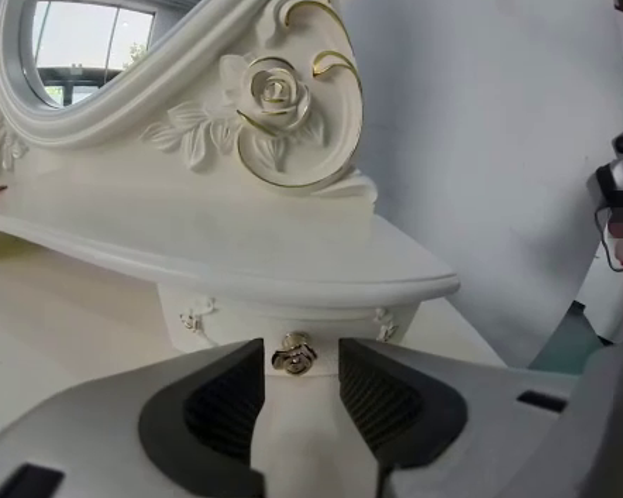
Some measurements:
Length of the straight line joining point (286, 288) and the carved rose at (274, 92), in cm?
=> About 15.5 centimeters.
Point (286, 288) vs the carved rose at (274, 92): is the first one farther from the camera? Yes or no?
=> no
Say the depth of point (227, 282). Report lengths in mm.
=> Around 86 millimeters.
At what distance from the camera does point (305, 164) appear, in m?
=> I'd estimate 0.194 meters.
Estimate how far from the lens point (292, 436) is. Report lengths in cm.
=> Point (292, 436) sits about 9.9 centimeters away.
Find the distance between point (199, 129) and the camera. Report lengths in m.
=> Looks like 0.165 meters.
